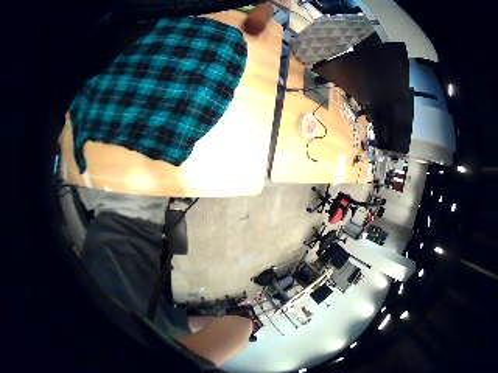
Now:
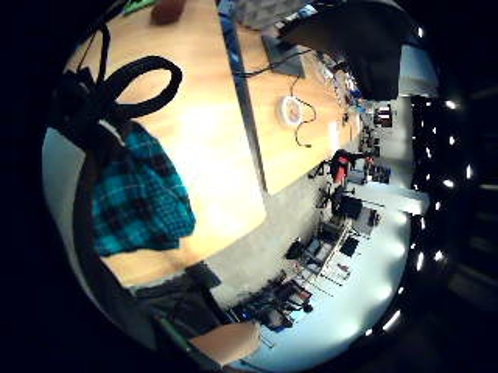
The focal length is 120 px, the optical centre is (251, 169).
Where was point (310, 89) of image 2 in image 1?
[330, 118]
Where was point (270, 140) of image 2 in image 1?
[286, 137]
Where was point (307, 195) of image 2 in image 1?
[299, 226]
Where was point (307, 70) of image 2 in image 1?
[332, 104]
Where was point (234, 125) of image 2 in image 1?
[268, 110]
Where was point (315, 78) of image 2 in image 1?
[336, 112]
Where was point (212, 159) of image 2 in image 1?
[247, 122]
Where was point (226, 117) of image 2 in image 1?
[265, 103]
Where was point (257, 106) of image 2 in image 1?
[285, 111]
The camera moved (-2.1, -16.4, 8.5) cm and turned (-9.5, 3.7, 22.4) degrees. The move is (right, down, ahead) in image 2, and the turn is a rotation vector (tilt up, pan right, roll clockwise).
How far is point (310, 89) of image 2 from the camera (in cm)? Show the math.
Same point in image 1: (330, 118)
Lens distortion: too large to triangulate
Depth by eye ≈ 49.1 cm
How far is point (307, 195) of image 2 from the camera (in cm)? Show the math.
Same point in image 1: (299, 226)
Lens distortion: too large to triangulate
Depth by eye ≈ 231.8 cm
